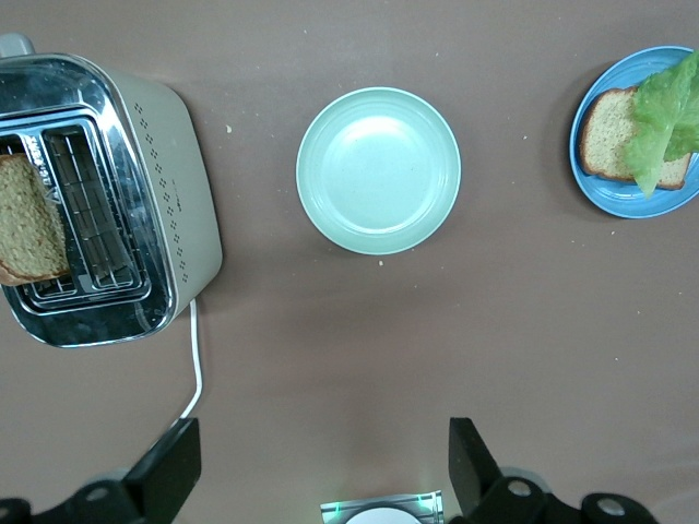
<question>left or right: which way does the bread slice seen at (x=33, y=237) go to reach the mint-green plate seen at (x=379, y=163)?</question>
<answer>right</answer>
<question>Going by the image alone, is the toaster seen at (x=107, y=139) on the right or the left of the mint-green plate seen at (x=379, y=163)?</question>
<answer>left</answer>
<question>In image coordinates, must the bread slice seen at (x=33, y=237) move up or down to reach the toaster seen at (x=107, y=139)?</question>
<answer>up</answer>
<question>Which way, closer to the camera or farther from it, must the mint-green plate seen at (x=379, y=163) be carried to arrive at the bread slice seen at (x=33, y=237)?</question>
<answer>closer</answer>
